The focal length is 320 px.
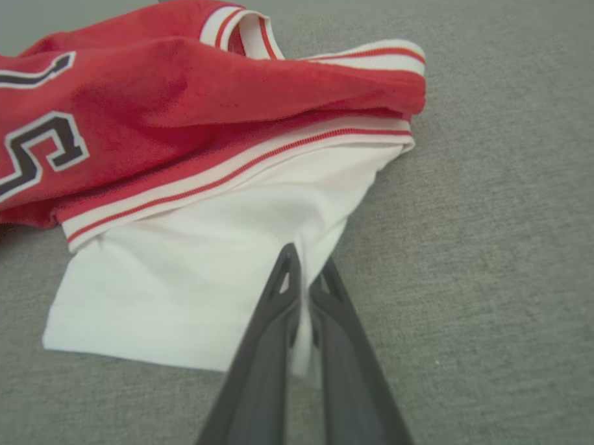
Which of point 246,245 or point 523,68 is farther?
point 523,68

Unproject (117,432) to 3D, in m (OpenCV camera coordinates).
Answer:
(-0.062, 0.073, 0.107)

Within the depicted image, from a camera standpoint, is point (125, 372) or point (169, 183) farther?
point (169, 183)

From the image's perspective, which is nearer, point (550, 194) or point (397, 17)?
point (550, 194)

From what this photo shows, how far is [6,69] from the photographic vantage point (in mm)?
127

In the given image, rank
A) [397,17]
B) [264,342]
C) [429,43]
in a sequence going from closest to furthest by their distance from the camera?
1. [264,342]
2. [429,43]
3. [397,17]

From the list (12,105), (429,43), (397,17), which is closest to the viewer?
(12,105)

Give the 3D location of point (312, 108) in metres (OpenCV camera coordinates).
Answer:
(0.006, -0.047, 0.132)

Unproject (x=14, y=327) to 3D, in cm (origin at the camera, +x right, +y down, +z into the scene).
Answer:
(-12.5, 4.7, 13.6)

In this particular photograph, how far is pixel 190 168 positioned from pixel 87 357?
0.089 metres

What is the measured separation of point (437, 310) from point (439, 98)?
0.113m

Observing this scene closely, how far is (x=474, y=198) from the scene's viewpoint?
0.429 feet

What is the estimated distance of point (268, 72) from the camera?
0.126 meters

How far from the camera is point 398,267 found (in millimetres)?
121

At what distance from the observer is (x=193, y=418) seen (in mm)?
105

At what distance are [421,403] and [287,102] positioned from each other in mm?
117

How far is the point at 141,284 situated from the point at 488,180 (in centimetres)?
14.9

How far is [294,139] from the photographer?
144mm

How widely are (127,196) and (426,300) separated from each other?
136 mm

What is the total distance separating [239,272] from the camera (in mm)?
121

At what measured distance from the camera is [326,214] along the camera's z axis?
0.115 m

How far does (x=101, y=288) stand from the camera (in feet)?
0.428

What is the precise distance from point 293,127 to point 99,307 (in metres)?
0.112
